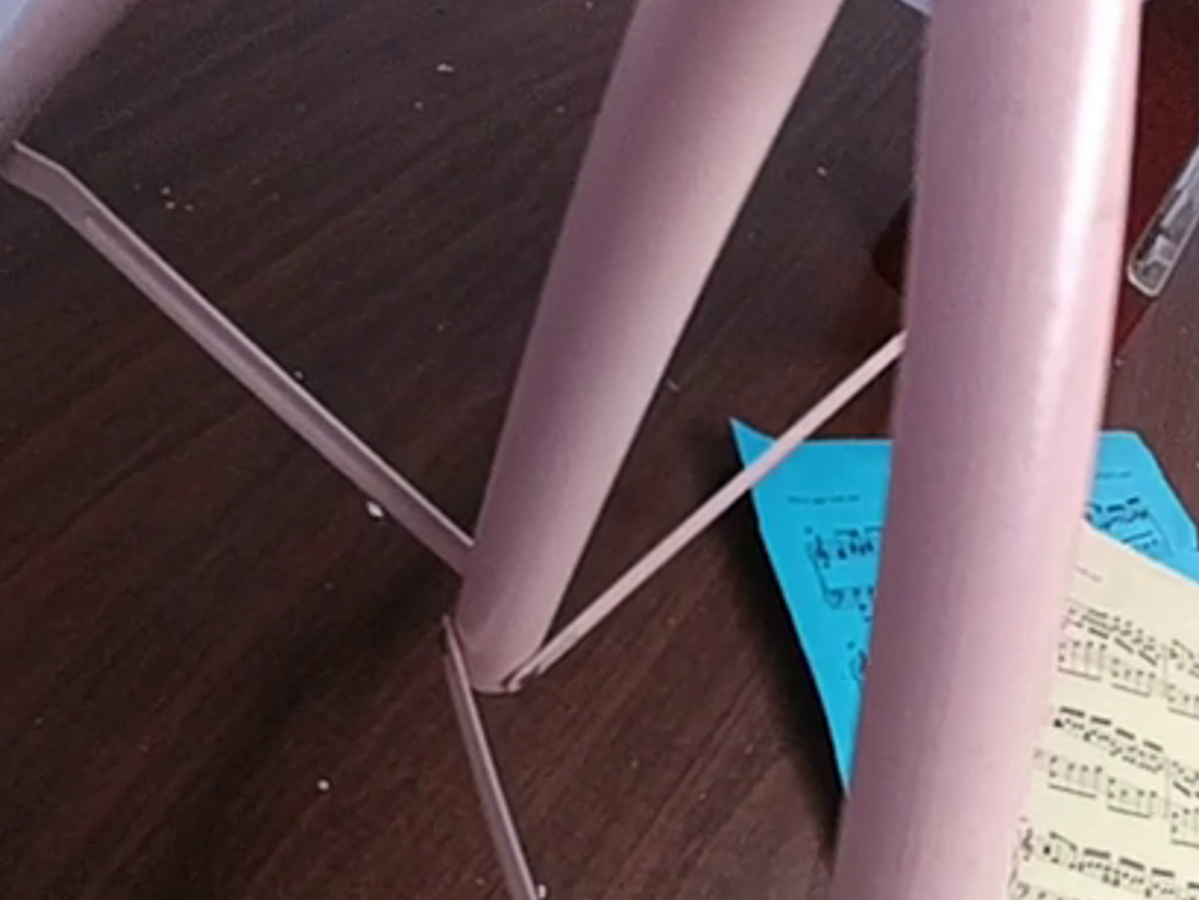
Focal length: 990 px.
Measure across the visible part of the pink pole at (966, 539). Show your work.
Real size ≈ 1.2 cm
Endpoints: (888, 530), (1071, 553)
Apparent size = √((1071 − 888)² + (553 − 530)²) = 184 px
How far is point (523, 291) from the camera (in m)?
0.319
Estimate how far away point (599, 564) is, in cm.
27.8
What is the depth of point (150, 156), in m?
0.297
